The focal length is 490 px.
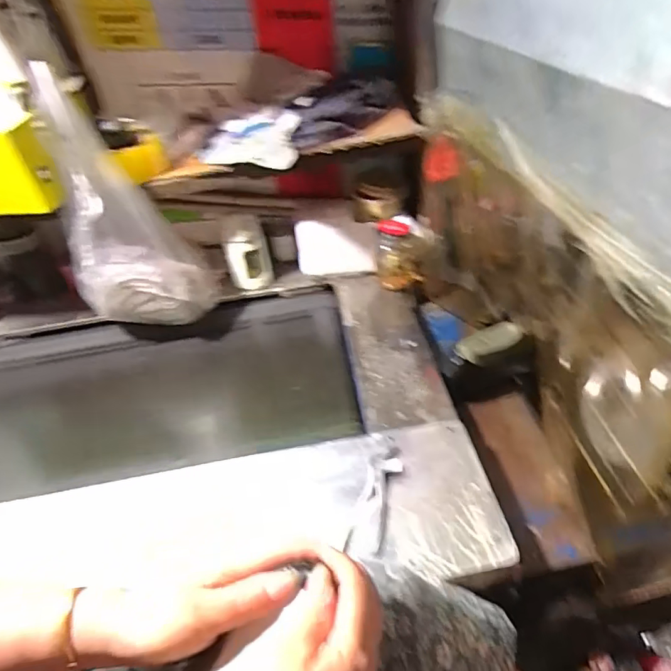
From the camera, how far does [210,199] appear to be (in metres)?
1.165

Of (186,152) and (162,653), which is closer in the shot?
(162,653)

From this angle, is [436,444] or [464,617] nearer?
[464,617]

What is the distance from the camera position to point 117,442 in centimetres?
85.9

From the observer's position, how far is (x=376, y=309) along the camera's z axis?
1052 mm

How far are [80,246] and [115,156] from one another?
0.511ft

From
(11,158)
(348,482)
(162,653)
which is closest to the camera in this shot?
(162,653)

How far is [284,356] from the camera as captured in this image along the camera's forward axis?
3.069 feet

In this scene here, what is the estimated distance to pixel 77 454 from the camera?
0.894 meters

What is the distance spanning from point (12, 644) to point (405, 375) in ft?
1.869

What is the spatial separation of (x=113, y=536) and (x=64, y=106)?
0.630 m

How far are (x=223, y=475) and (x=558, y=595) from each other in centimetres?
53.2

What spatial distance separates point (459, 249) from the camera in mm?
1002

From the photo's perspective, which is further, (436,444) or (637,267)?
(436,444)

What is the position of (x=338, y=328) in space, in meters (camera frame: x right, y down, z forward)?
(0.012, -0.006, 0.981)

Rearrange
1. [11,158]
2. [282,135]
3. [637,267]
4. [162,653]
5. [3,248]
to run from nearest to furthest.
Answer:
[162,653], [637,267], [11,158], [282,135], [3,248]

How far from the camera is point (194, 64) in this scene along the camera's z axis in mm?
1039

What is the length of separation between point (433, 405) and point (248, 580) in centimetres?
53.9

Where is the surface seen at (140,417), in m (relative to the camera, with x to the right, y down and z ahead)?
(-0.317, 0.144, 0.858)

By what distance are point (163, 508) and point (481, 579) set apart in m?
0.412

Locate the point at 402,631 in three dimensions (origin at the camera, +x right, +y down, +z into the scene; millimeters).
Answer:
(56, 243, 374)

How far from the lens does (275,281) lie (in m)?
1.110

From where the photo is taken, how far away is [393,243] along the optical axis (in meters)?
0.986
